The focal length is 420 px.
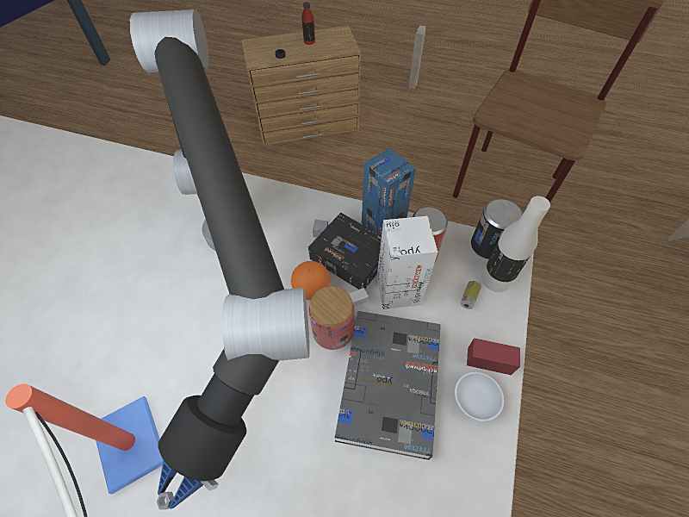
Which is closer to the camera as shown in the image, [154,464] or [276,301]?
[276,301]

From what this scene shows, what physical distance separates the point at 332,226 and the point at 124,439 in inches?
20.22

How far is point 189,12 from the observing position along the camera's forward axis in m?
0.592

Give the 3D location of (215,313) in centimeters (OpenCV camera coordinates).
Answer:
(-24.7, 10.5, 80.6)

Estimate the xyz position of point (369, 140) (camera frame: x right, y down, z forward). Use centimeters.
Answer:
(13.4, -64.0, 228.6)

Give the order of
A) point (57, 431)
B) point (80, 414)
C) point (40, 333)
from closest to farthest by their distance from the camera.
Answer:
point (80, 414)
point (57, 431)
point (40, 333)

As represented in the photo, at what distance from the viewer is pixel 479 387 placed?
2.363 feet

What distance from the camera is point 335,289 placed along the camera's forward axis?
0.706 m

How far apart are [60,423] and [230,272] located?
281mm

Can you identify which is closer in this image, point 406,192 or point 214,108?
point 214,108

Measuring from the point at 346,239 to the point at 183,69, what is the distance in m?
0.416

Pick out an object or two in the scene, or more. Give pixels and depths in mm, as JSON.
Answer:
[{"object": "bottle", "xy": [514, 247], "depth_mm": 711}, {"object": "box", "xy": [348, 251], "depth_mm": 829}, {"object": "battery", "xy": [470, 295], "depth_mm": 795}, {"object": "cube", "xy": [319, 227], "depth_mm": 884}]

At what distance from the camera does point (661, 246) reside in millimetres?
1891

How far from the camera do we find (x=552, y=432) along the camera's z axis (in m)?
1.460

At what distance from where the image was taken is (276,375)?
0.739 meters

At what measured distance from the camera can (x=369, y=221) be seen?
88.8cm

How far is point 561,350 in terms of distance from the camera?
162.5cm

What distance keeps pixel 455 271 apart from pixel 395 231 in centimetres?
23.5
